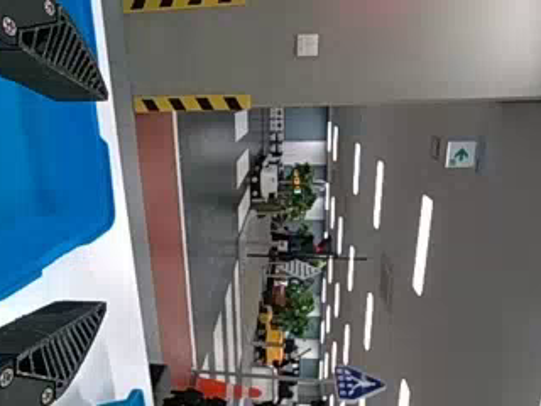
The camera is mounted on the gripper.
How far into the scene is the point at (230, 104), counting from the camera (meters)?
2.38 m
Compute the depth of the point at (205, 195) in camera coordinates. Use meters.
4.68 m
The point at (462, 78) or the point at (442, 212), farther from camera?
the point at (442, 212)
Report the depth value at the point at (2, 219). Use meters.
0.39 m
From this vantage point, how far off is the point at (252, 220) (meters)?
9.14 m
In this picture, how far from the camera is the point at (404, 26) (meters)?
2.20 m
